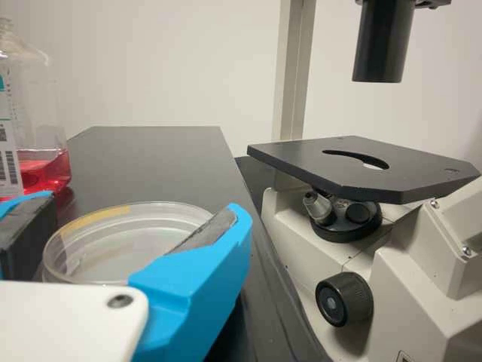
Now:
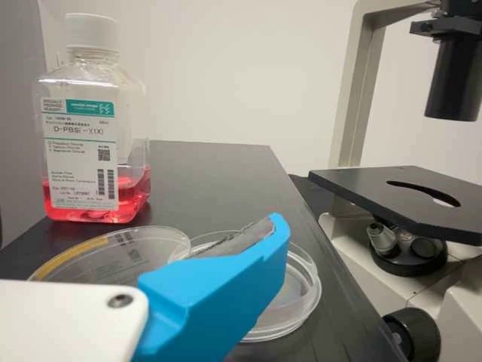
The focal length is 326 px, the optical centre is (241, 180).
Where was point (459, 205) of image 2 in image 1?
[388, 167]
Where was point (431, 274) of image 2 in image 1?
[365, 237]
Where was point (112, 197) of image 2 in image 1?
[15, 181]
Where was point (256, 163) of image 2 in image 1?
[200, 143]
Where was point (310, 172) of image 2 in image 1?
[249, 146]
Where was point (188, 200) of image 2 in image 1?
[116, 183]
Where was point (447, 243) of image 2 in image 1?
[381, 206]
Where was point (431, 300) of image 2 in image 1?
[365, 263]
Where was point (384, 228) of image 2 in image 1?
[318, 196]
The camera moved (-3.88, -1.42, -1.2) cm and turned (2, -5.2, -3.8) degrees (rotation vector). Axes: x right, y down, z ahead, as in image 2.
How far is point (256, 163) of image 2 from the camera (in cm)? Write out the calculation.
In image 1: (200, 143)
Lens distortion: small
Without the rotation = (200, 143) rotated by (-2, 5.2, 3.8) degrees = (232, 153)
Parallax in x = 232 − 256 = -24 px
Pixels from centre = 232 − 241 = -9 px
Depth = (focal length × move right − pixels from centre × move ahead) / parallax = (326 × (-3.88) − (-9) × (-1.2)) / (-24) = (-1264.88 − 10.8) / (-24) = -1275.68 / (-24) = 53.2 cm
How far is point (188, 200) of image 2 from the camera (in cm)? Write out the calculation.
In image 1: (116, 183)
Lens distortion: small
Without the rotation = (116, 183) rotated by (-2, 5.2, 3.8) degrees = (149, 187)
Parallax in x = 149 − 188 = -39 px
Pixels from centre = 149 − 241 = -92 px
Depth = (focal length × move right − pixels from centre × move ahead) / parallax = (326 × (-3.88) − (-92) × (-1.2)) / (-39) = (-1264.88 − 110.4) / (-39) = -1375.28 / (-39) = 35.3 cm
